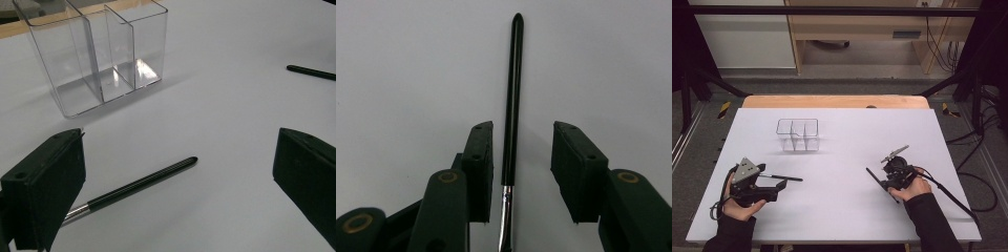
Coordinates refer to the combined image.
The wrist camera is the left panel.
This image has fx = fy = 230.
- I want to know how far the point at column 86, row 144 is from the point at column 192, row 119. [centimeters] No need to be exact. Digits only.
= 11
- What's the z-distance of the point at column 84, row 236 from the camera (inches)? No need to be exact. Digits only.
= 6
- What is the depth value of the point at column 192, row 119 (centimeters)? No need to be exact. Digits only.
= 25
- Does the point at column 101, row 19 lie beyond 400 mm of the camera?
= No.
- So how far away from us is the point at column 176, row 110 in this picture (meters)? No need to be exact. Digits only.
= 0.26
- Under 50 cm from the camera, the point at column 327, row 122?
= Yes.
